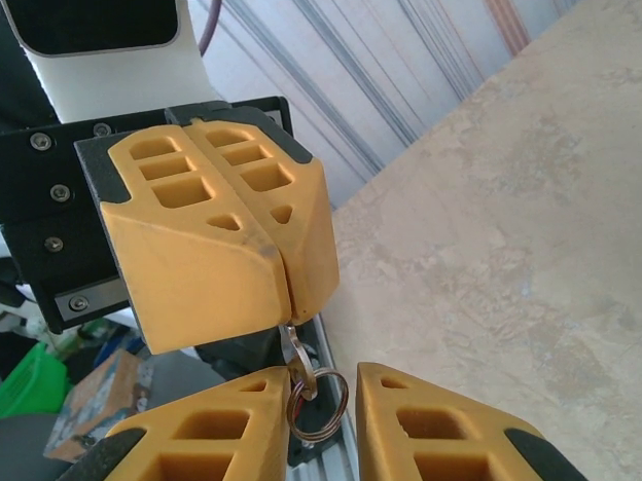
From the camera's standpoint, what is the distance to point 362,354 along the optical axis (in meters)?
0.455

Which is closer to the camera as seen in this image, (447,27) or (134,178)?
(134,178)

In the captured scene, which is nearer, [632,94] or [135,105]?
[135,105]

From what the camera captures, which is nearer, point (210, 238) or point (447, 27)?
point (210, 238)

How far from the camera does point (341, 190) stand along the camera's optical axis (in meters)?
0.733

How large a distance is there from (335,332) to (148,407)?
1.377 feet

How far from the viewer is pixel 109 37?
0.378ft

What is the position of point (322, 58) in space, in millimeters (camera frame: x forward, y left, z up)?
(606, -2, 275)

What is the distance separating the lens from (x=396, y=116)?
26.61 inches

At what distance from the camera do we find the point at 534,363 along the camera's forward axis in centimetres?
32.7

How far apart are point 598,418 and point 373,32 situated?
0.552 m

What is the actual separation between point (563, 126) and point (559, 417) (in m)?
0.318

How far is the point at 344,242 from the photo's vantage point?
0.608 m

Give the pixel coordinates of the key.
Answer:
[292,345]

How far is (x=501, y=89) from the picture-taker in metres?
0.567

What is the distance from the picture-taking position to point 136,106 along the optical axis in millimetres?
128

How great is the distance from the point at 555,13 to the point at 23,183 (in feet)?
2.527

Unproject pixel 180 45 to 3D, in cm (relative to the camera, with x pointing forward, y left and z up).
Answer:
(12.6, 4.4, 6.1)
